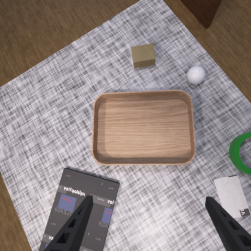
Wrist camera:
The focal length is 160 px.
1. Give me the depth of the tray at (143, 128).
39.5 centimeters
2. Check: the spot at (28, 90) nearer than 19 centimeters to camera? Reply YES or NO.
NO
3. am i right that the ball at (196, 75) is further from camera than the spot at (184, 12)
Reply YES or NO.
NO
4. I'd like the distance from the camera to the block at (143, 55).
40.3 centimeters
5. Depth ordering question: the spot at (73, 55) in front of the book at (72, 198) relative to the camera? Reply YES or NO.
NO
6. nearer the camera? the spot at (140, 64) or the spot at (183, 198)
the spot at (183, 198)
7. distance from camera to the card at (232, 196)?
33.9 centimeters
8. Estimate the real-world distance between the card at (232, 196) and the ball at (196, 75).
28.5 centimeters
